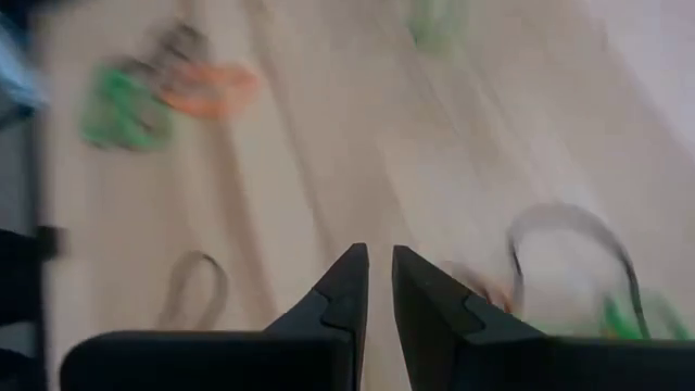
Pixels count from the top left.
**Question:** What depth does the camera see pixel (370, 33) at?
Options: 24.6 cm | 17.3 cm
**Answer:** 24.6 cm

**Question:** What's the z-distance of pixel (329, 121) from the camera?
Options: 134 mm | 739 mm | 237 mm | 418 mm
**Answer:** 237 mm

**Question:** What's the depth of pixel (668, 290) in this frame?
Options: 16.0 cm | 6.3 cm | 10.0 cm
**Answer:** 16.0 cm

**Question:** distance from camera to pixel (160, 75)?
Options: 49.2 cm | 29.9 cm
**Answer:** 29.9 cm

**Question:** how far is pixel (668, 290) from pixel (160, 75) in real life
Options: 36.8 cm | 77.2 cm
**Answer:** 36.8 cm

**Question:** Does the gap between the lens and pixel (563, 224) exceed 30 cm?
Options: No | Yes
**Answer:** No

